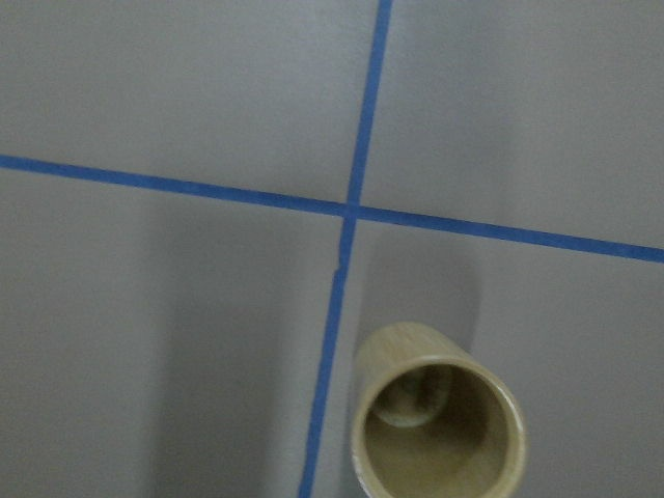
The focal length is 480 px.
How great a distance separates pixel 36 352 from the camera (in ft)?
1.169

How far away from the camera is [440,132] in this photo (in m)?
0.354

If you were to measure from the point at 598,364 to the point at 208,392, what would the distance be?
0.285 meters

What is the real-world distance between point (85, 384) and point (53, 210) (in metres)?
0.132

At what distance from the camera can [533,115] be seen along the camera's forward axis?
35.3 centimetres

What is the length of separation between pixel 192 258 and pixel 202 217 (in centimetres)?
3.2

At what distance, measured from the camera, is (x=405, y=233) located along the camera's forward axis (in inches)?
13.89

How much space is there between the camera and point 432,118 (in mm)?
354

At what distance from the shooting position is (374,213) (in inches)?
13.92

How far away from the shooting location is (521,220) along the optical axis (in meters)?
0.351

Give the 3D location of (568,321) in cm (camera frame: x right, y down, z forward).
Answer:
(17.1, 5.4, 34.9)

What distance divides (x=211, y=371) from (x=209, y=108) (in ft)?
0.641

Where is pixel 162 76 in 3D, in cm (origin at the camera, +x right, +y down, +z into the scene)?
(-12.8, -12.8, 35.9)

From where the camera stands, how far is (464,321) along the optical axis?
35.0 cm

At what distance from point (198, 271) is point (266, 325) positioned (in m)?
0.064

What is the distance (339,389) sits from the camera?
0.352 metres

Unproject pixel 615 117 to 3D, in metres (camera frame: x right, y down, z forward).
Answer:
(0.207, -0.095, 0.351)

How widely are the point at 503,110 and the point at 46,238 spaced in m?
0.353
